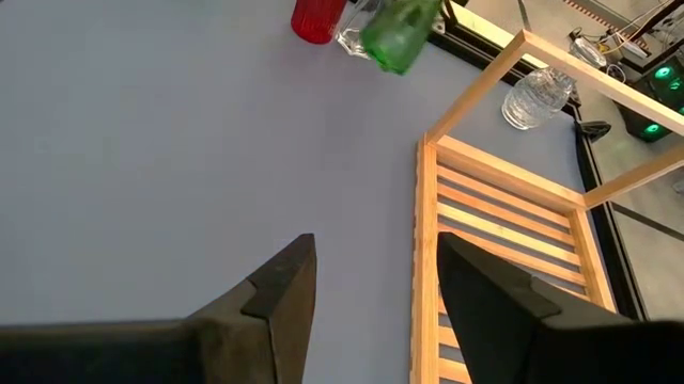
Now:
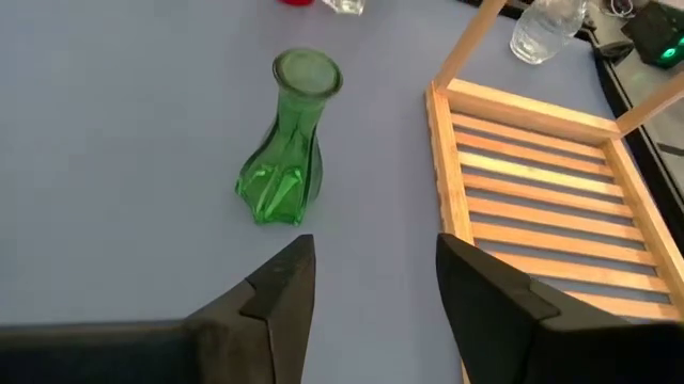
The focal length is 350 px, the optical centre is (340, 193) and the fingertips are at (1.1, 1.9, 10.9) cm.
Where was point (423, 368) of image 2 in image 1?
out of view
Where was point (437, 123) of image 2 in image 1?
[424, 172]
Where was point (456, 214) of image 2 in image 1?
[426, 261]
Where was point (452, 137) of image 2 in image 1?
[435, 187]
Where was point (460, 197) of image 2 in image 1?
[432, 245]
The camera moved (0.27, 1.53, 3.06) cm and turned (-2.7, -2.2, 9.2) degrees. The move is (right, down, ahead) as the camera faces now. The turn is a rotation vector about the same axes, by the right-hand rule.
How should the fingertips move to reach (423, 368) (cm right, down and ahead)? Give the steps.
In image 1: out of view, so can't triangulate
Estimated depth ≈ 23.7 cm
Right of the camera ≈ 5.7 cm
Down from the camera ≈ 12.0 cm
From the fingertips = (right, down, depth) - fingertips = (5.7, 12.0, 23.7) - (1.1, 1.9, 10.9) = (4.6, 10.1, 12.8) cm
Would closing now pinch that exact spot? no
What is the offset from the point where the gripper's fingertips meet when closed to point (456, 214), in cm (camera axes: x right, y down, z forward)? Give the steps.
In image 1: (426, 261)
Lens distortion: small
With the camera's turn undone = (426, 261) rotated by (2.7, 2.2, -9.2) degrees = (448, 229)
Shift in y = 229 - 214 = 15 px
Pixels from centre = 229 - 193 = 36 px
Depth = (focal length · move down - pixels from centre · move ahead) / shift = (350 · 1.53 - 36 · 3.06) / 15 = (535.5 - 110.16) / 15 = 425.34 / 15 = 28.4 cm
Right of the camera = (x - centre x) · depth / focal length = (456 - 340) · 28.4 / 350 = 9.4 cm
Down from the camera = (y - centre y) · depth / focal length = (214 - 193) · 28.4 / 350 = 1.7 cm
From the fingertips = (right, down, depth) - fingertips = (9.4, 1.7, 28.4) - (1.1, 1.9, 10.9) = (8.3, -0.2, 17.5) cm
Would closing now pinch that exact spot? no
